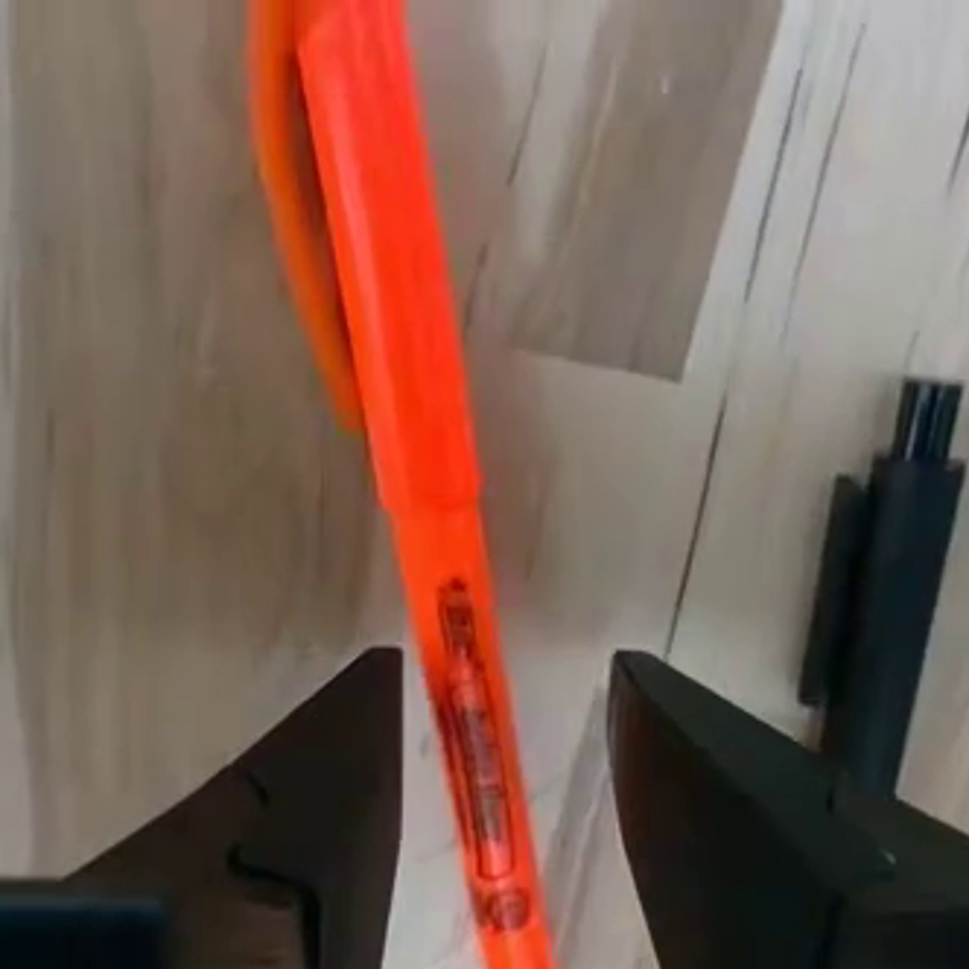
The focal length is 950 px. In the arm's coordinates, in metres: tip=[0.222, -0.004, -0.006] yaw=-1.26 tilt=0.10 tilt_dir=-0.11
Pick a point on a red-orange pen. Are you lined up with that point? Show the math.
Red-orange pen: pixel (427, 526)
Where the gripper would land: (522, 698)
Gap right in the image ≈ -0.011 m
Gap up in the image ≈ 0.021 m
Image right, in the arm's axes = (cos(yaw), sin(yaw)) = (cos(-1.26), sin(-1.26)) = (0.306, -0.952)
Image up, in the arm's axes = (-sin(yaw), cos(yaw)) = (0.952, 0.306)
Move = gap right × image right + gap up × image up = -0.011 × (0.306, -0.952) + 0.021 × (0.952, 0.306) = (0.017, 0.017) m
Target = tip + move = (0.222, -0.004) + (0.017, 0.017) = (0.239, 0.013) m
Length of the move = √(0.017² + 0.017²) = 0.024 m
Lined up (within 0.02 m)? 0.024 ≥ 0.02, so no
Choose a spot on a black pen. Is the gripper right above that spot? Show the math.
Black pen: pixel (891, 585)
Where the gripper would land: (522, 698)
Gap right in the image ≈ 0.044 m
Gap up in the image ≈ 0.011 m
Image right, in the arm's axes = (cos(yaw), sin(yaw)) = (cos(-1.26), sin(-1.26)) = (0.306, -0.952)
Image up, in the arm's axes = (-sin(yaw), cos(yaw)) = (0.952, 0.306)
Move = gap right × image right + gap up × image up = 0.044 × (0.306, -0.952) + 0.011 × (0.952, 0.306) = (0.024, -0.039) m
Target = tip + move = (0.222, -0.004) + (0.024, -0.039) = (0.246, -0.043) m
Length of the move = √(0.024² + (-0.039)²) = 0.046 m
Lined up (within 0.02 m)? 0.046 ≥ 0.02, so no
